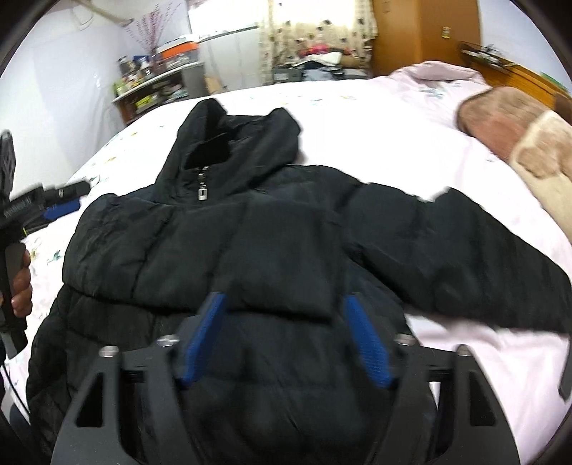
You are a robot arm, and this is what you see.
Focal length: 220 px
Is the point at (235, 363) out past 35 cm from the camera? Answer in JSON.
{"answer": false}
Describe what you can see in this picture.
A dark puffer jacket is spread out on a bed with a pale patterned sheet, with gripper jaws in front of it, another gripper held by a hand at the left, and a window and shelf behind.
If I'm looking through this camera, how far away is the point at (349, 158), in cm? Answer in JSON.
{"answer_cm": 36.3}
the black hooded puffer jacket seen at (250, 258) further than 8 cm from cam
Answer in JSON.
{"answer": true}
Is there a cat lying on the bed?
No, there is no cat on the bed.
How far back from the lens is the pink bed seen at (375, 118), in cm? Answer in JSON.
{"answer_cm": 48.3}
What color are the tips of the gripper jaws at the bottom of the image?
The tips are blue.
